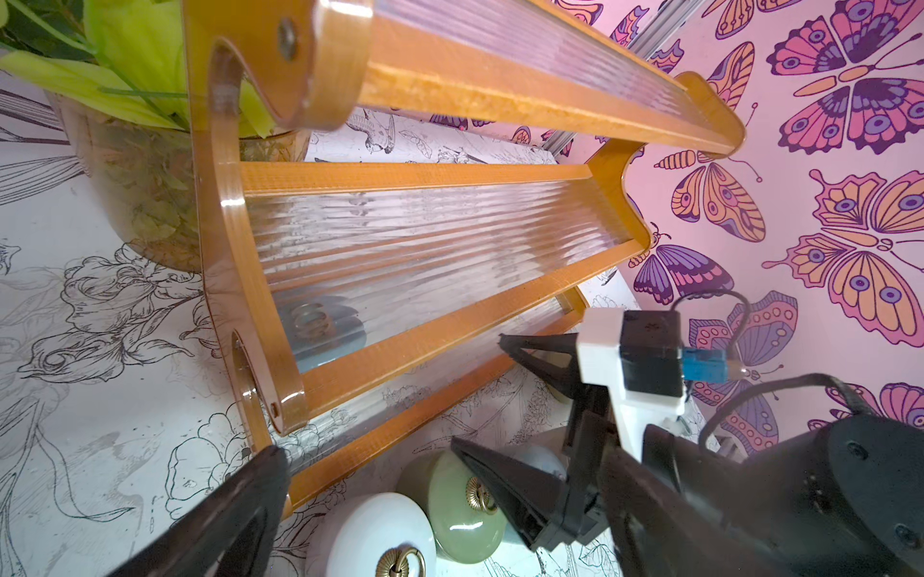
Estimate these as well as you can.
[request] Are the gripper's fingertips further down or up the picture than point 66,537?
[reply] up
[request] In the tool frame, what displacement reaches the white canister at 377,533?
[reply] left 4.5 cm, down 14.1 cm, forward 5.5 cm
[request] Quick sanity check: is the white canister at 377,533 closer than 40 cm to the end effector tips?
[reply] yes
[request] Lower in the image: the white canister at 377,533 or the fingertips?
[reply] the white canister at 377,533
